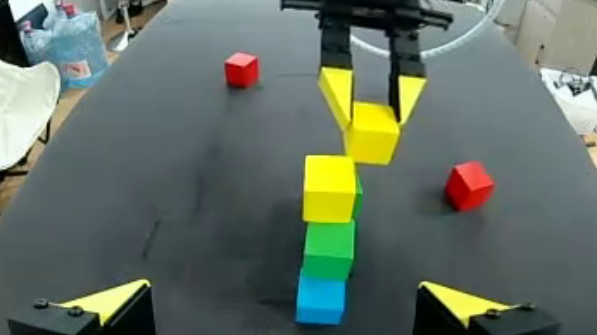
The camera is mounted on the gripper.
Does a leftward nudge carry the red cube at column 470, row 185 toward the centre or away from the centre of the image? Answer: toward the centre
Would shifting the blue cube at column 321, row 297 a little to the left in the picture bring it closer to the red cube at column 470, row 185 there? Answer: no
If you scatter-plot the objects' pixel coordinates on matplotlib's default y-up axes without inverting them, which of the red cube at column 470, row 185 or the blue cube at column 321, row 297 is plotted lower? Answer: the red cube
